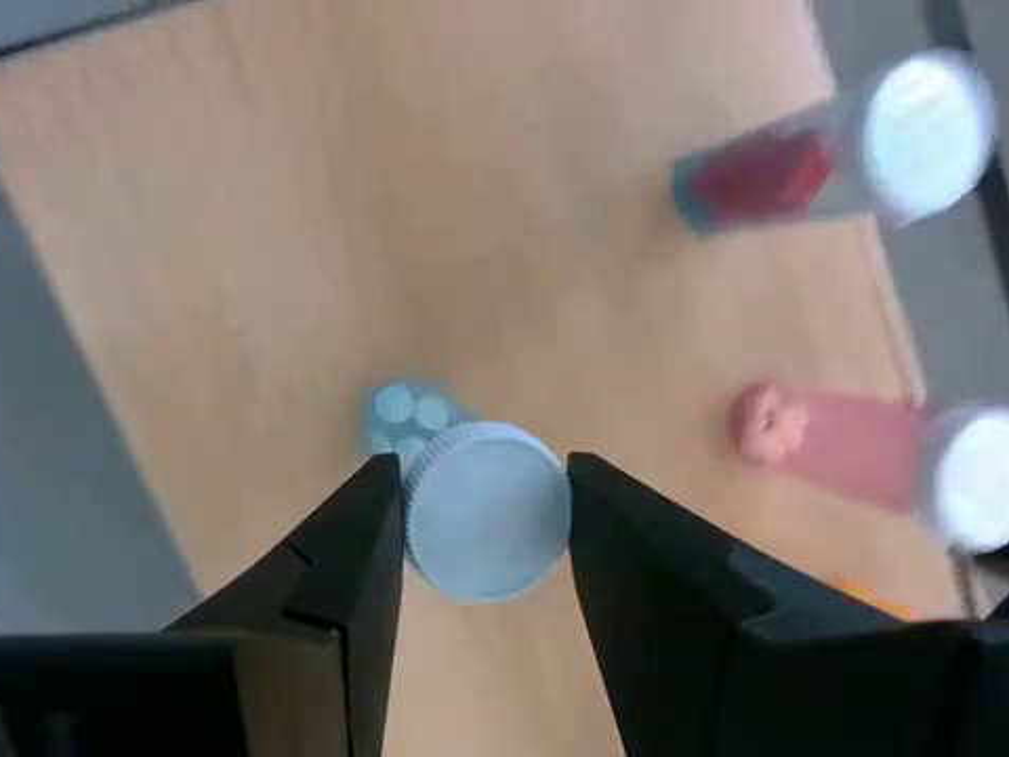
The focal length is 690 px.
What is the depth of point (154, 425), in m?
0.149
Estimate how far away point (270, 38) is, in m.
0.148
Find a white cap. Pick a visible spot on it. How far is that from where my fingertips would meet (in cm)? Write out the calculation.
Where the fingertips would meet: at (500, 494), depth ≈ 10.9 cm
White cap: at (484, 507), depth ≈ 9.9 cm
Ahead = object depth - fingertip depth = 9.9 - 10.9 = -1.0 cm
Right of the fingertips ≈ -0.3 cm
Down from the fingertips ≈ 0.0 cm
Total distance = sqrt(ahead^2 + right^2 + down^2) = sqrt((-1.0)^2 + (-0.3)^2 + 0.0^2) = 1.0 cm
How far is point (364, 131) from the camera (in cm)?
15.4
